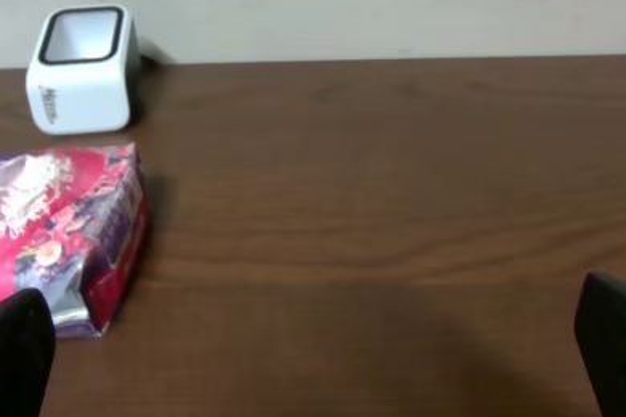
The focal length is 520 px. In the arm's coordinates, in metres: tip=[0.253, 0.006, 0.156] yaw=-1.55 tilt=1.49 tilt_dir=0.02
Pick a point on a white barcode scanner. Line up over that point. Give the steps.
White barcode scanner: pixel (77, 97)
Where the gripper would land: below the image
Gap right in the image ≈ -0.207 m
Gap up in the image ≈ 0.355 m
Image right, in the arm's axes = (cos(yaw), sin(yaw)) = (cos(-1.55), sin(-1.55)) = (0.021, -1.000)
Image up, in the arm's axes = (-sin(yaw), cos(yaw)) = (1.000, 0.021)
Move = gap right × image right + gap up × image up = -0.207 × (0.021, -1.000) + 0.355 × (1.000, 0.021) = (0.351, 0.214) m
Target = tip + move = (0.253, 0.006) + (0.351, 0.214) = (0.604, 0.220) m
Distance to move = √(0.351² + 0.214²) = 0.411 m
Lined up before the move (within 0.02 m)? 0.411 ≥ 0.02, so no
